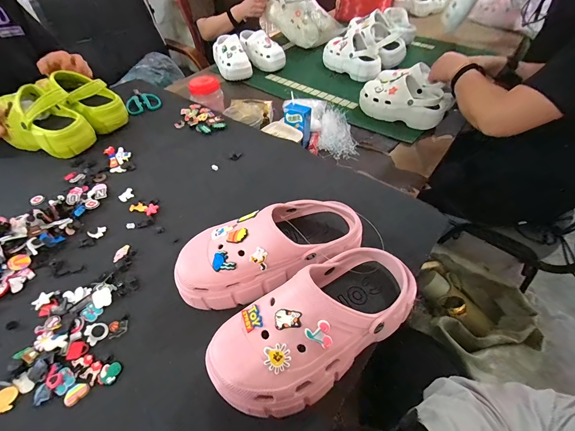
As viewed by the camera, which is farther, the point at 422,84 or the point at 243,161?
the point at 422,84

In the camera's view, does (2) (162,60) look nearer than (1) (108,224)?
No

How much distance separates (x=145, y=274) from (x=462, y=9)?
63.66 inches

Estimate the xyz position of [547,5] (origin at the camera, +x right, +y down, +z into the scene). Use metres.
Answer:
(1.161, -0.942, 1.346)

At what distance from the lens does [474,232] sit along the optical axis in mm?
926

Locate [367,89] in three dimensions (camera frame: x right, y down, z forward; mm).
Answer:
(258, -410, 946)

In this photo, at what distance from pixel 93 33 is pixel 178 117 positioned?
1045 millimetres

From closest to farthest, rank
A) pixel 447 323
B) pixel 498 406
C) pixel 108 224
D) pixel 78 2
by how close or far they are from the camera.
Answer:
pixel 498 406 < pixel 108 224 < pixel 447 323 < pixel 78 2

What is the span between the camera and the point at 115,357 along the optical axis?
1.142ft

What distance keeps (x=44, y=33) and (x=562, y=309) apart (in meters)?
2.152

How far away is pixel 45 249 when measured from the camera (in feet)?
1.481

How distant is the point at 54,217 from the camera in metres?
0.485

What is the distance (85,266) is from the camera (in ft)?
1.440

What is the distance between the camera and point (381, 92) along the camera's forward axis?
913 millimetres

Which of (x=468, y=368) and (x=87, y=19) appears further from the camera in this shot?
(x=87, y=19)

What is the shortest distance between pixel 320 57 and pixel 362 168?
28.78 inches

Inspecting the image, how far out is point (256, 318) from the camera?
0.958 feet

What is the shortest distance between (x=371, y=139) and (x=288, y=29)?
0.803m

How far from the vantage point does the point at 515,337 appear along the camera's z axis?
665mm

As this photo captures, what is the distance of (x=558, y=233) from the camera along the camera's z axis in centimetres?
82.8

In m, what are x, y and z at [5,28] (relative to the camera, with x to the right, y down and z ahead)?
(-0.748, -0.495, 0.739)

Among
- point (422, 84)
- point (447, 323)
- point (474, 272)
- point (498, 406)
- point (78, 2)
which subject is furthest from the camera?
point (78, 2)

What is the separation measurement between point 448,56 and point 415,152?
30.7cm
